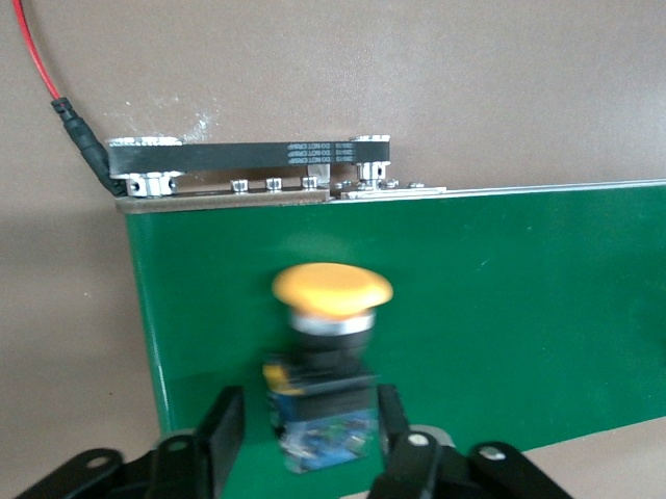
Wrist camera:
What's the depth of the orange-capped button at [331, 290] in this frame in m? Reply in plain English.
From where the picture was taken, the orange-capped button at [331, 290] is about 0.159 m away.
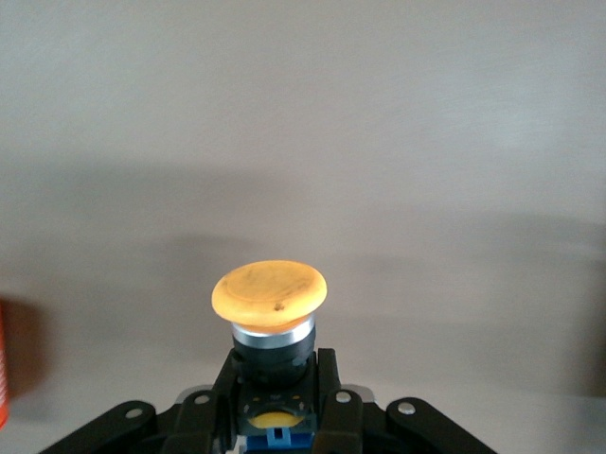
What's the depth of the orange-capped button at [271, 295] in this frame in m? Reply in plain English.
From where the picture was taken, the orange-capped button at [271, 295] is about 0.122 m away.
